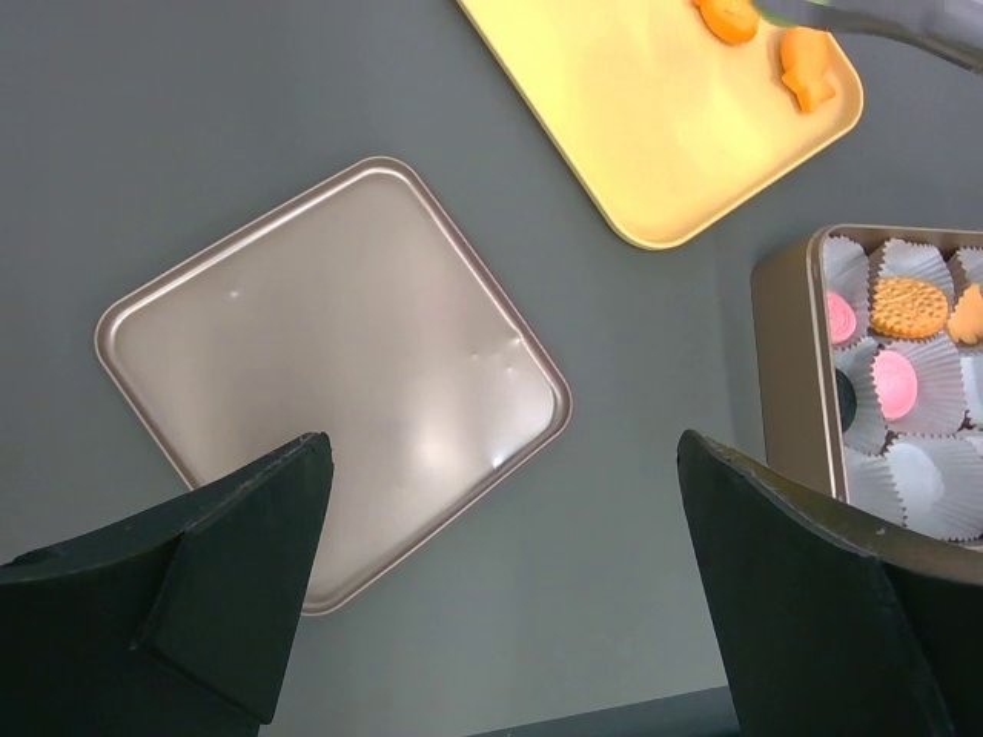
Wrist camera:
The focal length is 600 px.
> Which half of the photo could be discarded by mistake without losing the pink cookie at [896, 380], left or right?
left
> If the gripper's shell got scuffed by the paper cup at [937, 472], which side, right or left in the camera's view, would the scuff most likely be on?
right
